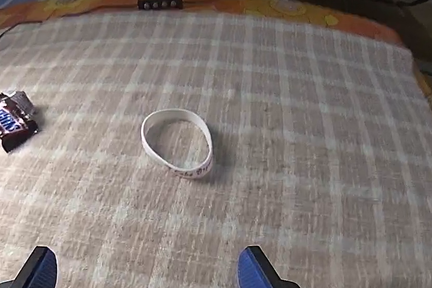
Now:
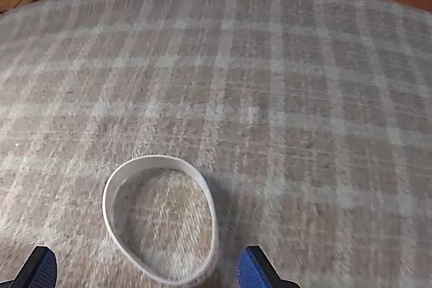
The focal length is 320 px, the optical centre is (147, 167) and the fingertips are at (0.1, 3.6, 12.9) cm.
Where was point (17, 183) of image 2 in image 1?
[73, 128]
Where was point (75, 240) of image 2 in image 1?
[120, 157]
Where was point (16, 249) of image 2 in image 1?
[76, 165]
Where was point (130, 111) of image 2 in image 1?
[153, 89]
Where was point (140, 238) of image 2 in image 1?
[164, 154]
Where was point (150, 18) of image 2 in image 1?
[162, 36]
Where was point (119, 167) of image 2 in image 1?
[148, 116]
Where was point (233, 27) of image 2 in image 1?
[219, 44]
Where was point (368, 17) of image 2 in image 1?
[315, 40]
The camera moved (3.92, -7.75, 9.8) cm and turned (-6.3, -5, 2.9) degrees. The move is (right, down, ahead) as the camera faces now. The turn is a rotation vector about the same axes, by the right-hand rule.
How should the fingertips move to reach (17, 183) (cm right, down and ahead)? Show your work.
Match in image 1: (73, 128)
Lens distortion: small
Without the rotation = (73, 128) rotated by (6.3, 5, -2.9) degrees = (98, 96)
Shift in y = 96 - 183 = -87 px
Pixels from centre = 96 - 167 = -71 px
Depth = (focal length × move down - pixels from centre × move ahead) / shift = (320 × (-7.75) - (-71) × 9.8) / (-87) = (-2480 - (-695.8)) / (-87) = -1784.2 / (-87) = 20.5 cm
Right of the camera ≈ -8.9 cm
Down from the camera ≈ 1.1 cm
Offset = (right, down, depth) - fingertips = (-8.9, 1.1, 20.5) - (0.1, 3.6, 12.9) = (-9.0, -2.5, 7.6) cm
Between the fingers? no
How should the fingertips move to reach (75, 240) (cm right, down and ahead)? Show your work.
Match in image 1: (120, 157)
Lens distortion: small
Without the rotation = (120, 157) rotated by (6.3, 5, -2.9) degrees = (147, 122)
Shift in y = 122 - 240 = -118 px
Pixels from centre = 122 - 167 = -45 px
Depth = (focal length × move down - pixels from centre × move ahead) / shift = (320 × (-7.75) - (-45) × 9.8) / (-118) = (-2480 - (-441)) / (-118) = -2039 / (-118) = 17.3 cm
Right of the camera ≈ -4.0 cm
Down from the camera ≈ 4.1 cm
Offset = (right, down, depth) - fingertips = (-4.0, 4.1, 17.3) - (0.1, 3.6, 12.9) = (-4.1, 0.5, 4.4) cm
Between the fingers? no
